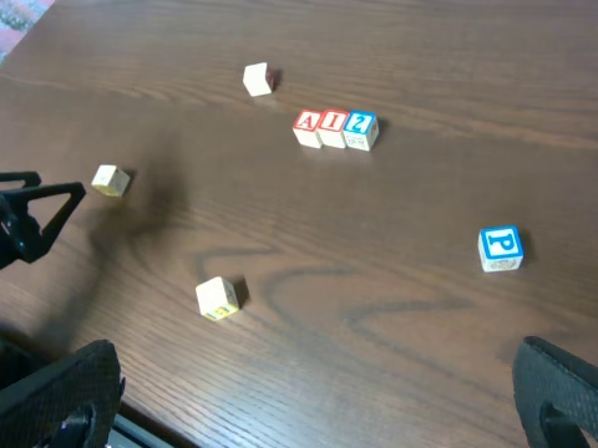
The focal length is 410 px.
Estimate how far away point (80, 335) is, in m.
0.464
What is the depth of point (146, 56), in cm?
68.7
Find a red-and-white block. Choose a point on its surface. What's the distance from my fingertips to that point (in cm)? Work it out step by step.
Where the fingertips would meet: at (309, 370), depth ≈ 9.5 cm
Red-and-white block: at (307, 123), depth ≈ 46.9 cm
Forward = object depth - fingertip depth = 46.9 - 9.5 = 37.4 cm
Right of the fingertips ≈ -0.3 cm
Down from the fingertips ≈ -14.9 cm
Straight-line distance = √(forward² + right² + down²) = √(37.4² + (-0.3)² + (-14.9)²) = 40.3 cm
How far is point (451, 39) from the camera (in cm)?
50.7
